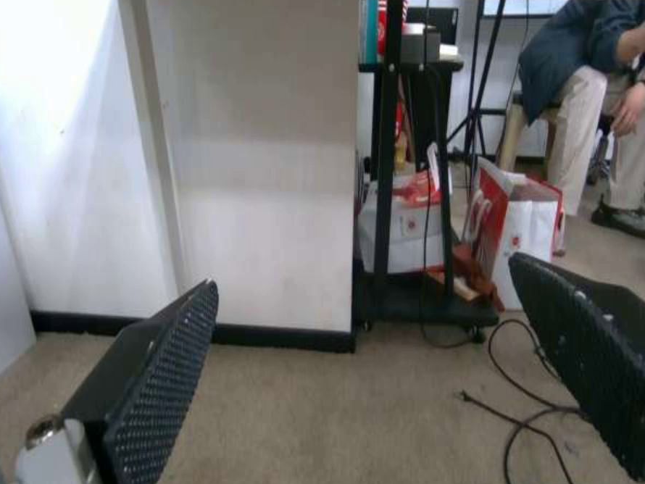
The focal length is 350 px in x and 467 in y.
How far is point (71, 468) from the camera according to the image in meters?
0.060

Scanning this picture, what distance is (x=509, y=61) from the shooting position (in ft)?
8.367

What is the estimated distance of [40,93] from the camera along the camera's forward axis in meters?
0.826

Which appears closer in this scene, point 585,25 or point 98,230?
point 98,230

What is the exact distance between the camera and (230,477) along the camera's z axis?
2.232ft

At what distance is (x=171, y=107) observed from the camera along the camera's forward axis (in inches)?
31.83

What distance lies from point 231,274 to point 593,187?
2381 millimetres

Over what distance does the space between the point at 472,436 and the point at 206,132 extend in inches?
30.61

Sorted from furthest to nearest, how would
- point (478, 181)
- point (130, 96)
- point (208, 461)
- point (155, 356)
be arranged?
point (478, 181) > point (130, 96) > point (208, 461) > point (155, 356)

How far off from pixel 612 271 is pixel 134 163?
170.2cm

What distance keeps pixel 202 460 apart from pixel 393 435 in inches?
15.67

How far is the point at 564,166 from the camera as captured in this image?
1465 millimetres

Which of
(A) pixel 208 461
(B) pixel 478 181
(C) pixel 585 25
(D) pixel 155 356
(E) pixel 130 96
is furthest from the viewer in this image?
(C) pixel 585 25

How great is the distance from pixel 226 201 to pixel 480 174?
896 millimetres

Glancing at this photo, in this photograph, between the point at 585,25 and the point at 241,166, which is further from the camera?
the point at 585,25

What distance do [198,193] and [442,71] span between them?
65.0cm

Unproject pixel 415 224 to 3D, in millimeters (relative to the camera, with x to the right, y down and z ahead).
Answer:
(269, -38, 1011)

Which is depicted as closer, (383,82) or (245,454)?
(245,454)

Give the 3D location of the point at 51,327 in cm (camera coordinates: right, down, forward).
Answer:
(-76.3, 18.2, 100.9)

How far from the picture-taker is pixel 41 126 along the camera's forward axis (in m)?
0.848

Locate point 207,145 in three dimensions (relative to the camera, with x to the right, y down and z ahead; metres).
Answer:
(-0.265, -0.166, 0.829)

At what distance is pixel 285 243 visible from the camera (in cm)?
88.5

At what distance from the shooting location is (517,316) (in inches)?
43.27
